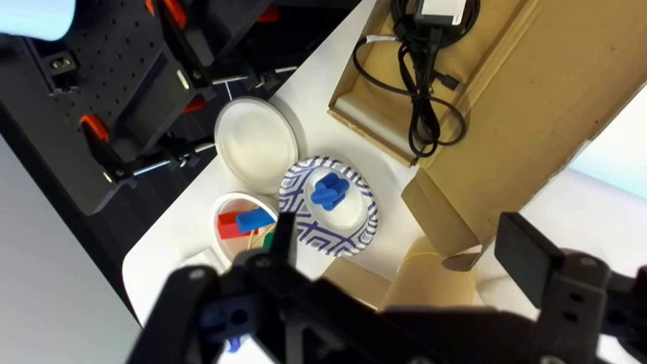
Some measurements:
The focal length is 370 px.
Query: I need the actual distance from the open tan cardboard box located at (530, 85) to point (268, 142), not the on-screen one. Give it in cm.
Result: Somewhere around 36cm.
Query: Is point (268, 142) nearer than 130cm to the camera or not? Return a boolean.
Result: True
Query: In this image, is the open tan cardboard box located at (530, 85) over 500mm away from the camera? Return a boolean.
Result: False
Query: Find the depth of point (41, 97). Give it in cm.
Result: About 48cm.
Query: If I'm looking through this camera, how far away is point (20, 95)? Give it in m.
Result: About 0.50m from the camera.
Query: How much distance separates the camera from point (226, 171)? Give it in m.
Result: Estimated at 0.62m.
